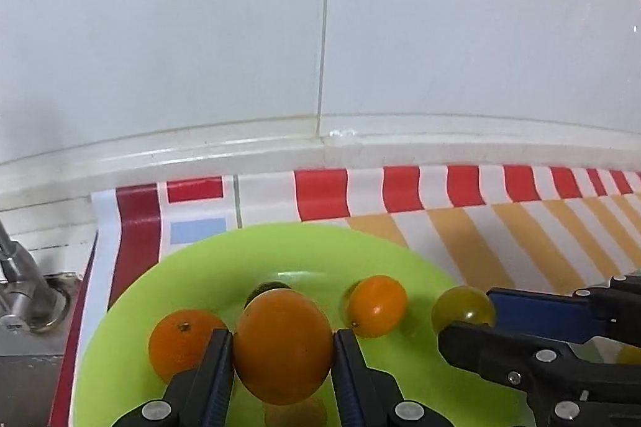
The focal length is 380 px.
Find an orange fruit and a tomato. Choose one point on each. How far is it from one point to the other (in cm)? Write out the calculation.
Orange fruit: at (281, 346), depth ≈ 10.6 cm
Tomato: at (377, 301), depth ≈ 19.2 cm
Gap across the image ≈ 5.0 cm
Depth gap = 19.2 − 10.6 = 8.6 cm
Total distance = √(gap across the image² + depth gap²) = √(5.0² + 8.6²) = 9.9 cm
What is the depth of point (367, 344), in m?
0.201
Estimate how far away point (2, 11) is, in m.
0.170
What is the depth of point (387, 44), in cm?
24.9
